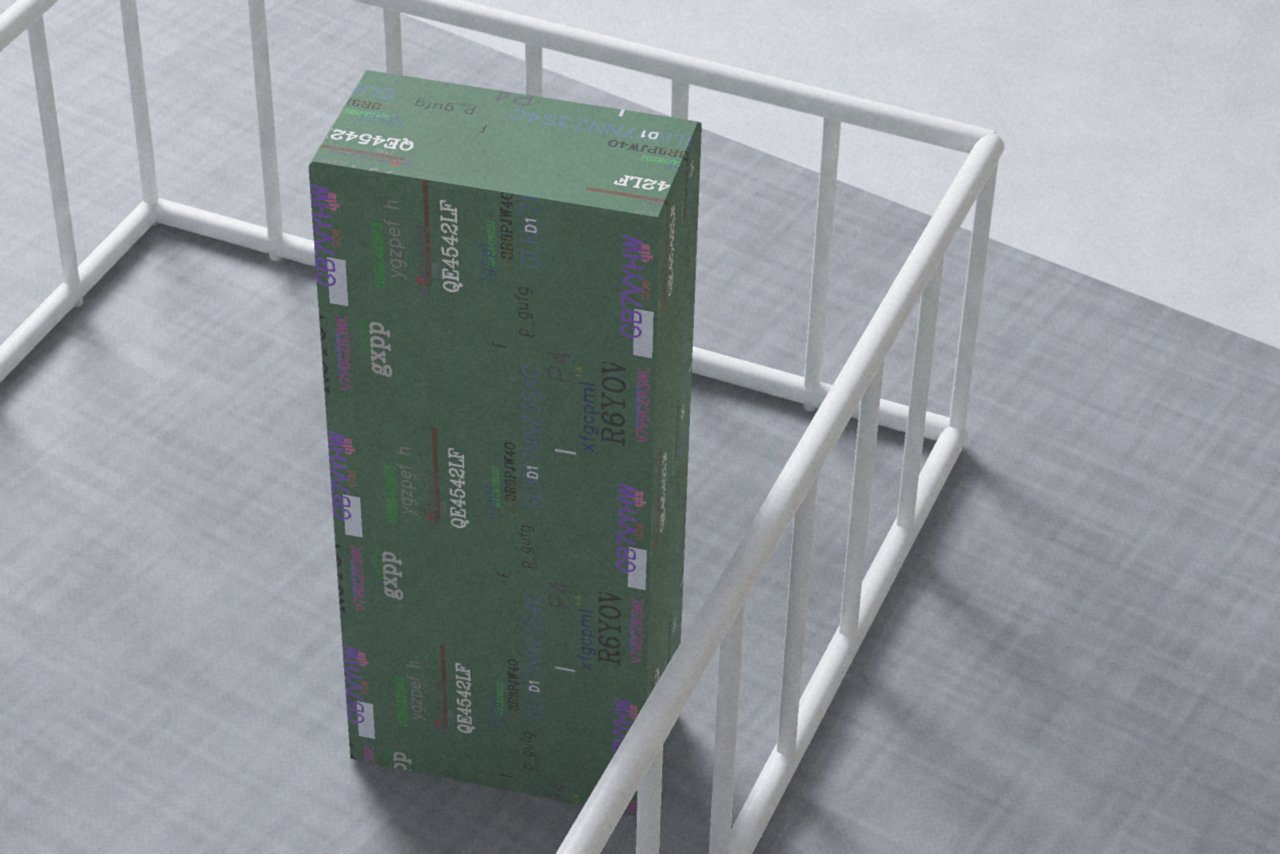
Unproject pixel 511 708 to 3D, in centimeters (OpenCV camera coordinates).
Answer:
(-3.2, 7.1, 69.1)

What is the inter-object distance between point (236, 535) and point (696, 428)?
14.2 centimetres

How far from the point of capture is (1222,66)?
2.219 m

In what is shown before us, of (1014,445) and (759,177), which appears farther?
(759,177)

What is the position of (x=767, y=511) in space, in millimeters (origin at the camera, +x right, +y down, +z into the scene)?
(29, 19, 629)

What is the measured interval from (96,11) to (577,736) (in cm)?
42.4

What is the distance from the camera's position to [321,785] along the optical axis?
28.04 inches

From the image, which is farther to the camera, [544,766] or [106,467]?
[106,467]

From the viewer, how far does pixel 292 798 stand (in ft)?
2.324

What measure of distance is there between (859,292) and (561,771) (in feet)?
0.781

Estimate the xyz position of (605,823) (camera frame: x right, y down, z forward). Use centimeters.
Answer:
(-0.7, 8.0, 55.7)

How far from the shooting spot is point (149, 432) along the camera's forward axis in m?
0.819

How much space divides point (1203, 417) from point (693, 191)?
0.896 ft

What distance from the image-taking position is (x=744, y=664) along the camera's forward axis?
74.9 cm

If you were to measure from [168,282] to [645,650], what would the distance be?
10.91 inches

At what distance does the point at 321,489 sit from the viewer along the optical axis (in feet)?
2.626

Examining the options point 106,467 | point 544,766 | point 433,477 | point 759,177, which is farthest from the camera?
point 759,177

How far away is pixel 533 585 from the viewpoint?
66.1cm

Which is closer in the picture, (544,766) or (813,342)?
(544,766)

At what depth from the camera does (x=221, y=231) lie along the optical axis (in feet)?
2.905

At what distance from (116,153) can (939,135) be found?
31.5 cm

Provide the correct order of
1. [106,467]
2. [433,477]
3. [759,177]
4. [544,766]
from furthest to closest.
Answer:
[759,177]
[106,467]
[544,766]
[433,477]

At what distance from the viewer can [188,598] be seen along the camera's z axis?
2.508 ft
